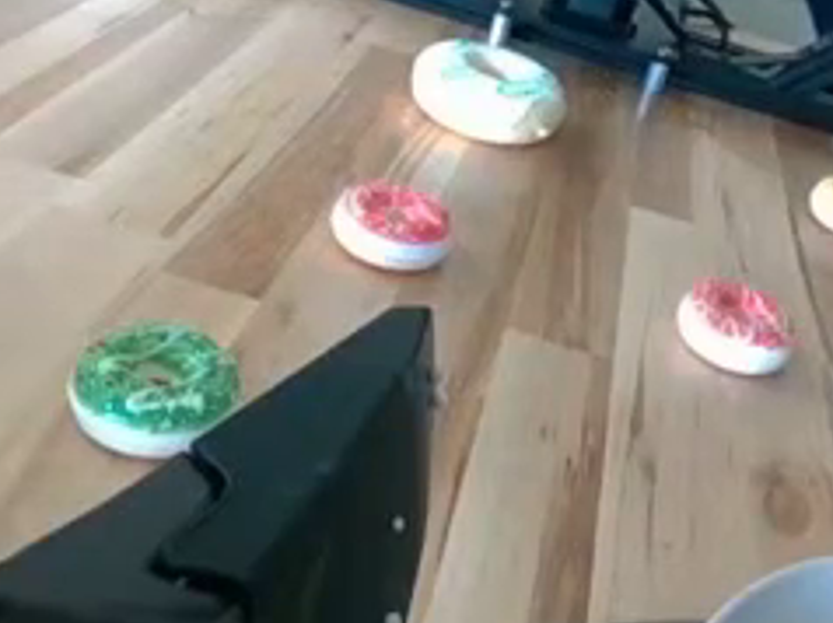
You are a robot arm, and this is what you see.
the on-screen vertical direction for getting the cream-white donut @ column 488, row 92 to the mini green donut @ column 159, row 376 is down
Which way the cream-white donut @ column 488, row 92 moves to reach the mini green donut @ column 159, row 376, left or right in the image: left.
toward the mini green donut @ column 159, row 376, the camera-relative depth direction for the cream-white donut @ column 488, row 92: closer
